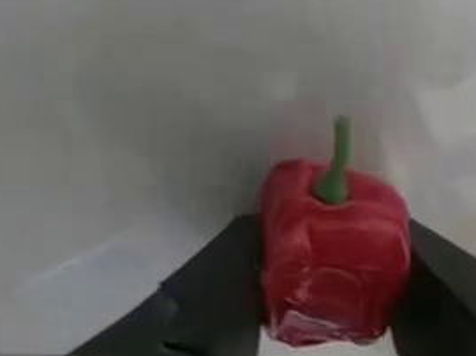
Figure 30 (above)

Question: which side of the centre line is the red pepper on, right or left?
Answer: right

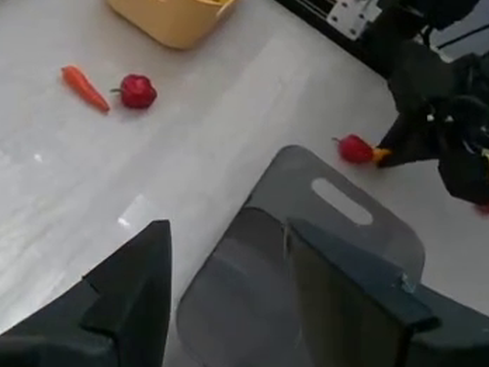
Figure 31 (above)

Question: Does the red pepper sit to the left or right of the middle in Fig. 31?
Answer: left

